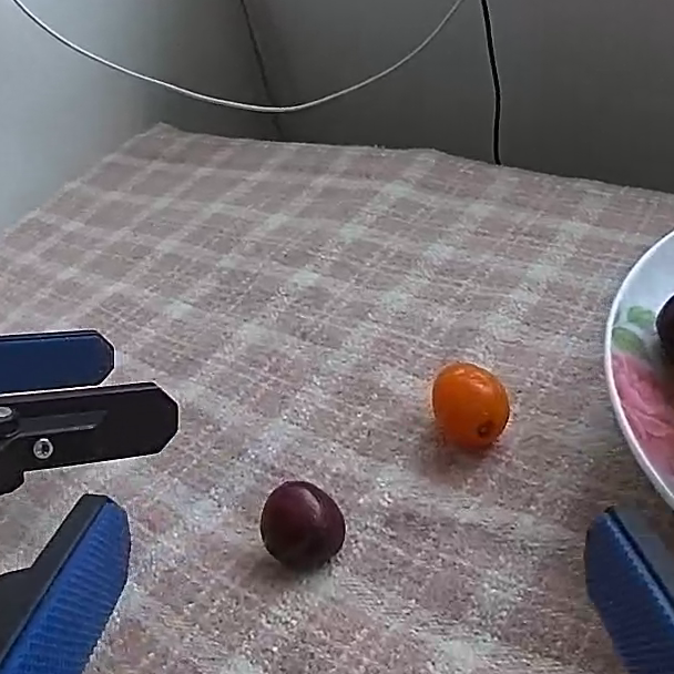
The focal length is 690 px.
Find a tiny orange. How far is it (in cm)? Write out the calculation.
Position in the image: (471, 405)
Endpoints: (470, 364), (470, 449)
Span in pixels = 449 - 364 = 85 px
True span ≈ 2.7 cm
Distance = focal length · true span / span in pixels = 690 · 2.7 / 85 = 21.9 cm
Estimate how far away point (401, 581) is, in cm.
18.4
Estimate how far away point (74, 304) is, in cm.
33.2
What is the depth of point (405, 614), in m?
0.176
